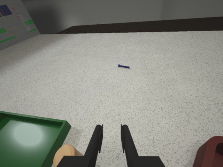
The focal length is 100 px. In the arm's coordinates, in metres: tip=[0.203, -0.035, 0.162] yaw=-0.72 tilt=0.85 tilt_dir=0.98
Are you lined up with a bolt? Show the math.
Bolt: pixel (123, 66)
Where the gripper would land if lowered straight down: (117, 148)
Offset right in the picture ~ 0.028 m
Offset up in the picture ~ 0.228 m
Picture right, in the arm's axes = (cos(yaw), sin(yaw)) = (cos(-0.72), sin(-0.72)) = (0.752, -0.659)
Picture up, in the arm's axes = (-sin(yaw), cos(yaw)) = (0.659, 0.752)
Move = offset right * picture right + offset up * picture up = 0.028 * (0.752, -0.659) + 0.228 * (0.659, 0.752) = (0.171, 0.153) m
Goal = tip + move = (0.203, -0.035) + (0.171, 0.153) = (0.374, 0.118) m
Distance to move = sqrt(0.171**2 + 0.153**2) = 0.229 m
Lined up (within 0.02 m)? 0.229 >= 0.02, so no
